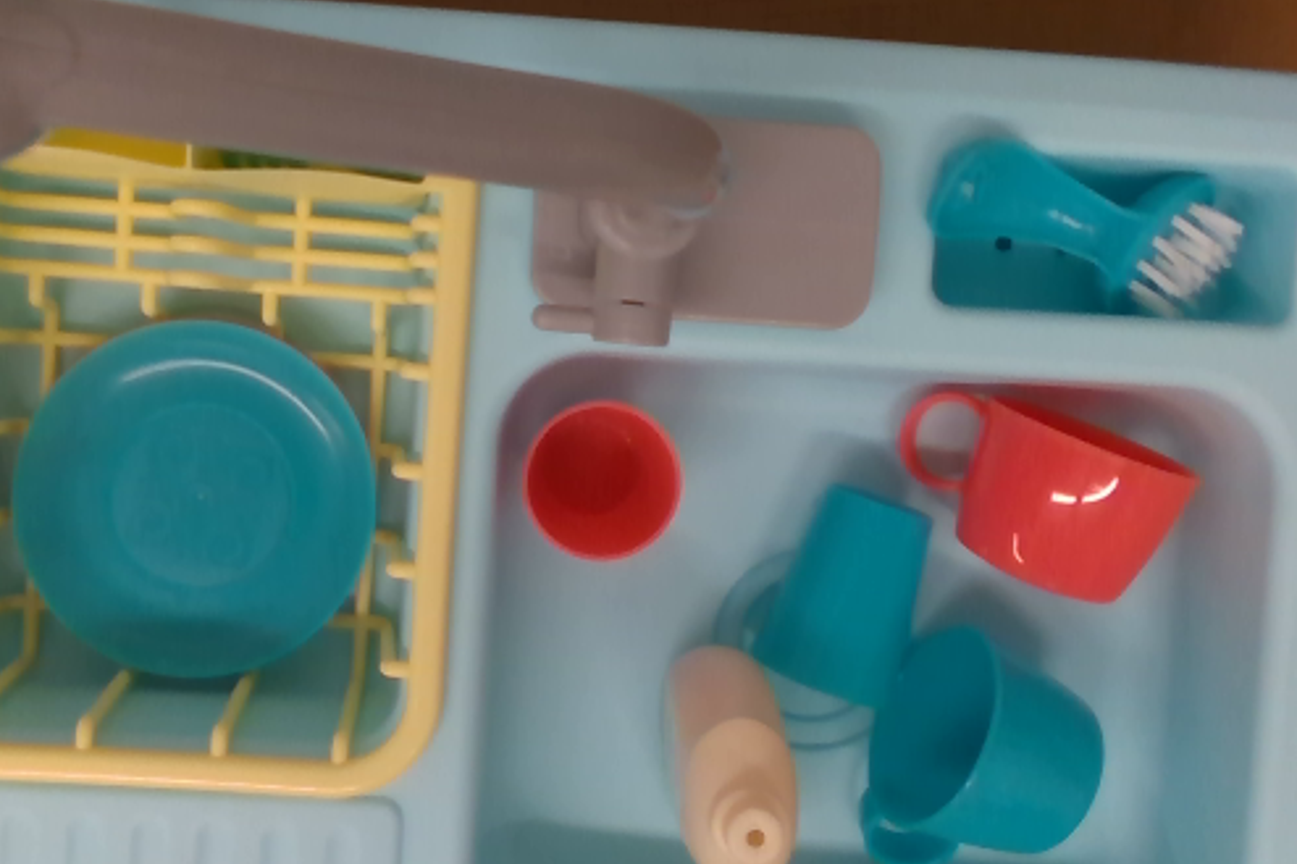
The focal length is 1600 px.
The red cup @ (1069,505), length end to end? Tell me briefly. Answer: Looks like 73mm.
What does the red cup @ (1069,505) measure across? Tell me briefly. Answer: roughly 44mm
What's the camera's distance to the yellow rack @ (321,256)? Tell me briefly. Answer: The camera is 431mm from the yellow rack @ (321,256).
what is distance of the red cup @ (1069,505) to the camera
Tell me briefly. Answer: Around 419mm.
